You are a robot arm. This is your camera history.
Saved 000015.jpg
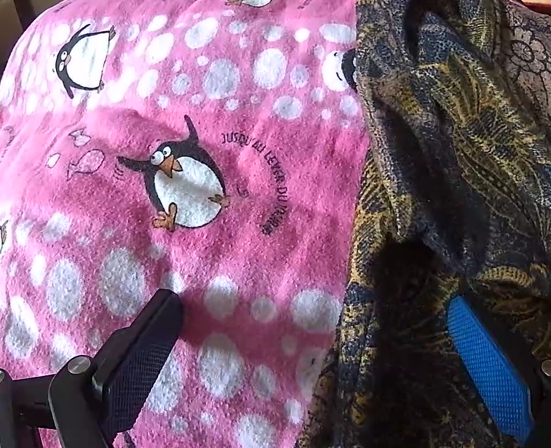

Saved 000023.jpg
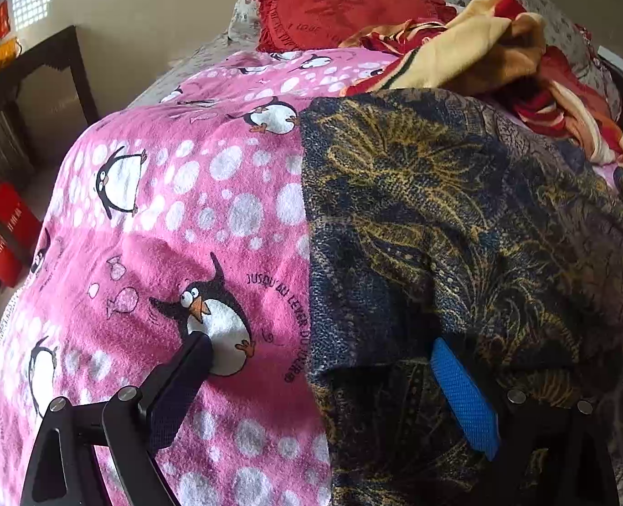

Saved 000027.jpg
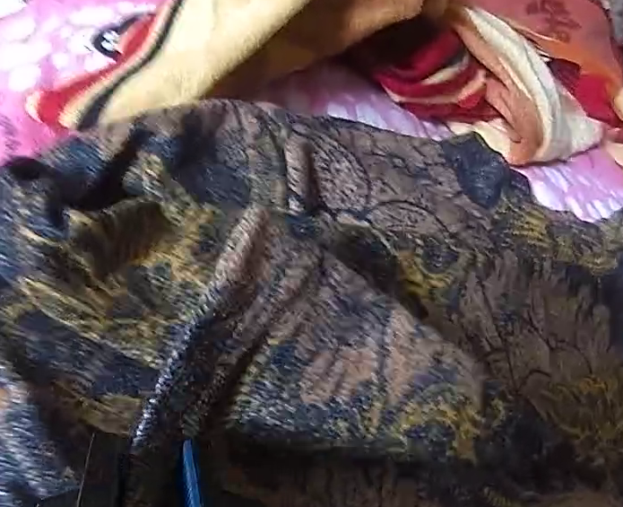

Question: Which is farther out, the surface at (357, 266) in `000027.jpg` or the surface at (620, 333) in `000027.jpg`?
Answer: the surface at (620, 333) in `000027.jpg`

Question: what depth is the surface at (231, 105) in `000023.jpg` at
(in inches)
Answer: about 7.6 in

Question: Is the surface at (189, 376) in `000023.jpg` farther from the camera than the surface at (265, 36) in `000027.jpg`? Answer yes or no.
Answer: no

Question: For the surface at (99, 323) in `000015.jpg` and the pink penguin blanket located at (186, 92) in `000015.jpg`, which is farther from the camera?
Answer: the pink penguin blanket located at (186, 92) in `000015.jpg`

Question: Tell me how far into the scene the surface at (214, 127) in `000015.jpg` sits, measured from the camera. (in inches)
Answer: about 5.9 in

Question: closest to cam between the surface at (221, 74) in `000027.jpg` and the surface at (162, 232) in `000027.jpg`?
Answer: the surface at (162, 232) in `000027.jpg`

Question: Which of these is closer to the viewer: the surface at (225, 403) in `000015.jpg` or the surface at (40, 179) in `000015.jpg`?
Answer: the surface at (225, 403) in `000015.jpg`

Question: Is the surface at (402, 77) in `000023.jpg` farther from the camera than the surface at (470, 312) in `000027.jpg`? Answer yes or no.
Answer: no

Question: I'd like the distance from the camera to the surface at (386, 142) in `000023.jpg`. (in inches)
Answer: about 4.6 in

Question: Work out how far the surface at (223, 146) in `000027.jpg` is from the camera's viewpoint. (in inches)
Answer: about 6.8 in

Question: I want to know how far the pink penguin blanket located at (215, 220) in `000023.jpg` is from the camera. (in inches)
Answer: about 5.4 in

